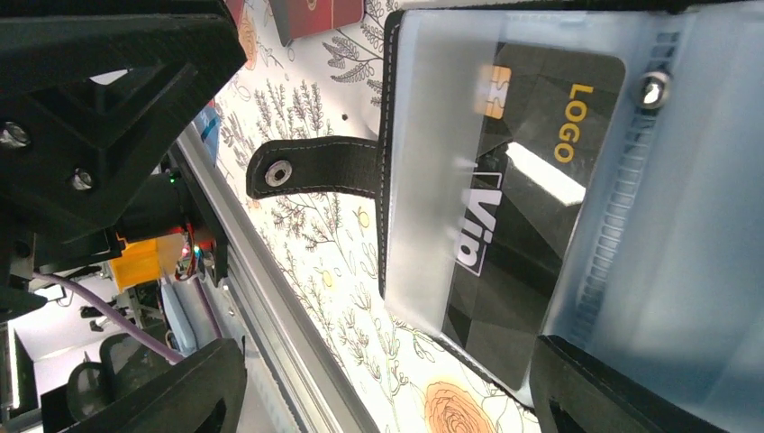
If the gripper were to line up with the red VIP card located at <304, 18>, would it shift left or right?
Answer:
left
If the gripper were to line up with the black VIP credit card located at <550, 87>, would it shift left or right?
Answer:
right
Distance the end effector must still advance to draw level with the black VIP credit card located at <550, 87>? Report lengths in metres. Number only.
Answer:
0.010
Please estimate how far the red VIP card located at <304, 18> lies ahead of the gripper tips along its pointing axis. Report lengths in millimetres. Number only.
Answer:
109
